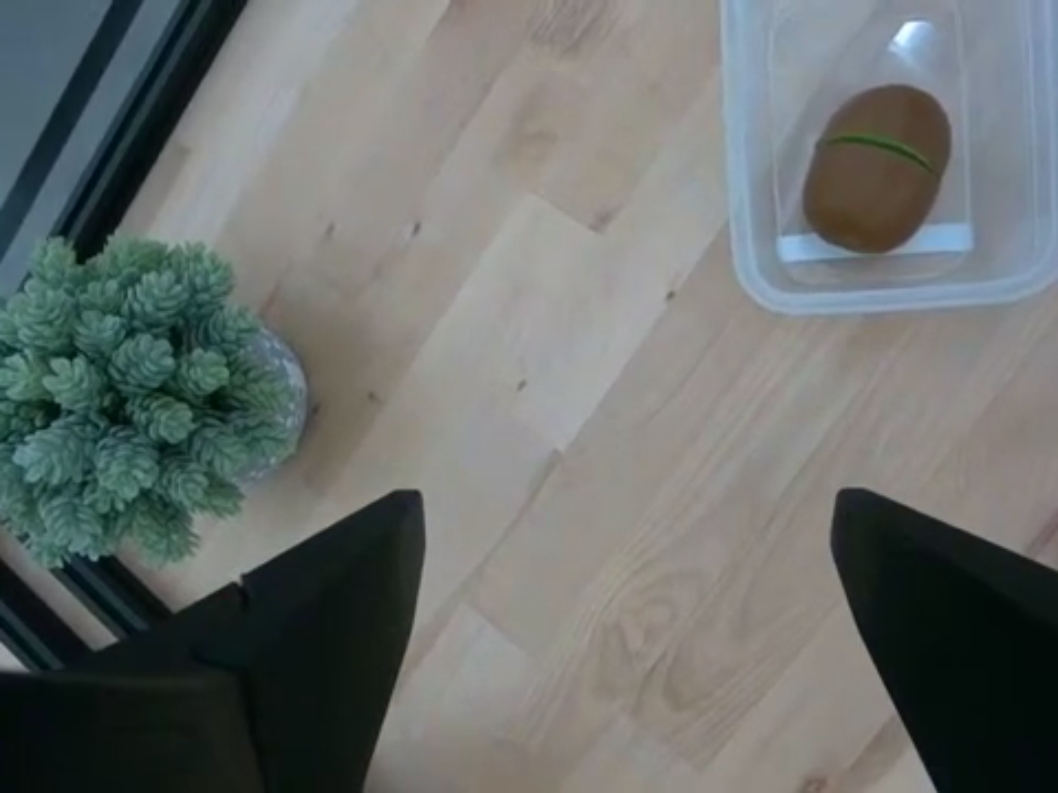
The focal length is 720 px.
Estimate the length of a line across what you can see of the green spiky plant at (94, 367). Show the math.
Real span ≈ 12.6 cm
Edges: (92, 261), (98, 556)
Span in pixels = √((98 − 92)² + (556 − 261)²) = 295 px
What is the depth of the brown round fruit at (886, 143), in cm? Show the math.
Real span ≈ 6.6 cm
Edges: (849, 250), (907, 85)
Span in pixels = √((907 − 849)² + (250 − 85)²) = 175 px
Depth = focal length × real span / span in pixels = 720 × 6.6 / 175 = 27.2 cm
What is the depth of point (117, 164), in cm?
39.9
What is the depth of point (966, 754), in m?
0.077
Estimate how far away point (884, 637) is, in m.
0.092
